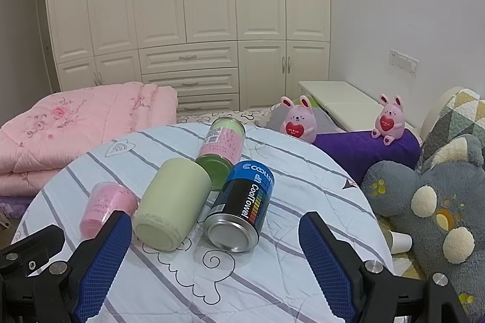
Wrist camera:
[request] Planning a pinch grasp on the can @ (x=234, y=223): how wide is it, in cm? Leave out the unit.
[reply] 5.9
